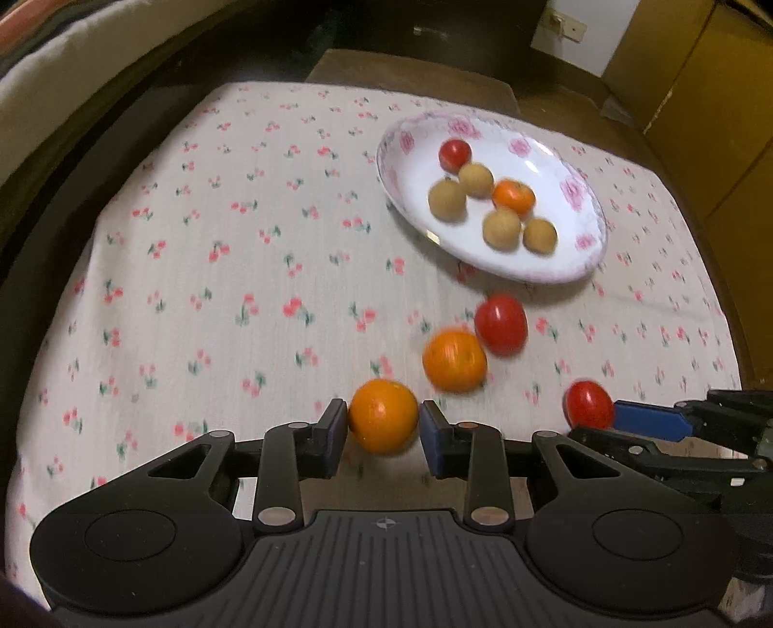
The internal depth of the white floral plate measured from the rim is 1.1 inches.
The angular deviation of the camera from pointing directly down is 30°.
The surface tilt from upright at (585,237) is 38°.
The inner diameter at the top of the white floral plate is 7.0 inches.
